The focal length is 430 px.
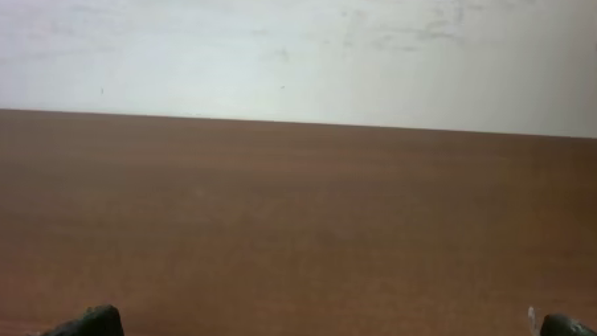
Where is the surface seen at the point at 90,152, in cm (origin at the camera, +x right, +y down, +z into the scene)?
(-25.3, -1.8, 54.7)

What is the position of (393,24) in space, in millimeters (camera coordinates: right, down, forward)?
(125, -186, 552)

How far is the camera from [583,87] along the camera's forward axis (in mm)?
559

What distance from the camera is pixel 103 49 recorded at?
0.614 meters

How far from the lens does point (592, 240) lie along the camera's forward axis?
38.6 cm

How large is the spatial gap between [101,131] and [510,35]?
1.833ft

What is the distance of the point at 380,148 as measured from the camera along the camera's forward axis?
55.5cm

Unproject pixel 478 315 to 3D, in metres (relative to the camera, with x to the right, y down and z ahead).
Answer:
(0.136, 0.111, 0.310)

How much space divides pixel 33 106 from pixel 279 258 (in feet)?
1.675

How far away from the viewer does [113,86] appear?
0.640 meters

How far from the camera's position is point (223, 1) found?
1.857ft

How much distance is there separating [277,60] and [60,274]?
369 millimetres

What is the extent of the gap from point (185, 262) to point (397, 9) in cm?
39.9

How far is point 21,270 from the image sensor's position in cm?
36.3

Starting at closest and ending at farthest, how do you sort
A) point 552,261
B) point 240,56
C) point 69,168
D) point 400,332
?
point 400,332 → point 552,261 → point 69,168 → point 240,56

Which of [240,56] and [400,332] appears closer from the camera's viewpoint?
[400,332]

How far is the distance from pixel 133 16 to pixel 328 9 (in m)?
0.260

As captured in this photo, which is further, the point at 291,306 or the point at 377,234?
the point at 377,234

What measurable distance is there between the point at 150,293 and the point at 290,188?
0.186 meters

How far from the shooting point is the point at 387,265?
0.361 m

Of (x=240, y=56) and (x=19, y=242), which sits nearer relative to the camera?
(x=19, y=242)

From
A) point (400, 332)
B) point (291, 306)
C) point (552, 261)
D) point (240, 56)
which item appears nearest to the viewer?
point (400, 332)

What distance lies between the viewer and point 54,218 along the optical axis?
0.426 metres
